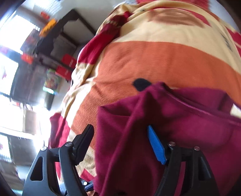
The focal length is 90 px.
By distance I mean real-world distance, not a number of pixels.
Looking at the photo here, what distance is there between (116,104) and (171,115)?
0.272 feet

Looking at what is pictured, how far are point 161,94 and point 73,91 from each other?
239 mm

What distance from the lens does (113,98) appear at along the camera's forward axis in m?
0.17

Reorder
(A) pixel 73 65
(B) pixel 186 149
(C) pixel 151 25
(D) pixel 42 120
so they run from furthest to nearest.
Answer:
(D) pixel 42 120 → (A) pixel 73 65 → (C) pixel 151 25 → (B) pixel 186 149

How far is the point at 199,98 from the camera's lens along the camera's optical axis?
0.268ft

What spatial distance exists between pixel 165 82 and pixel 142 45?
81mm

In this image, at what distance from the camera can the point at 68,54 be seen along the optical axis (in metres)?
1.12

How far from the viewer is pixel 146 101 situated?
0.359 ft

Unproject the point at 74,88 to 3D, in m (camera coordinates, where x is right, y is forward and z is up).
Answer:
(-0.139, 0.254, 0.038)

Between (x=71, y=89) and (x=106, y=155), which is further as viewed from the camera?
(x=71, y=89)

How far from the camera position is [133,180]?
0.08 meters

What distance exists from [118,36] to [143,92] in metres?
0.18

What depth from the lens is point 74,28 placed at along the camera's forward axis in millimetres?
1183

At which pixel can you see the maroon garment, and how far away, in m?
[173, 120], 0.099 m

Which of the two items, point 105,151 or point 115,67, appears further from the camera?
point 115,67

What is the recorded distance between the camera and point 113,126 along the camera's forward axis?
12.5 cm

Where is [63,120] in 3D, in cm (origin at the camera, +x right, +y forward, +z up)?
(-17.7, 24.2, -6.0)

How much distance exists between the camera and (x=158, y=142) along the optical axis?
0.07 meters
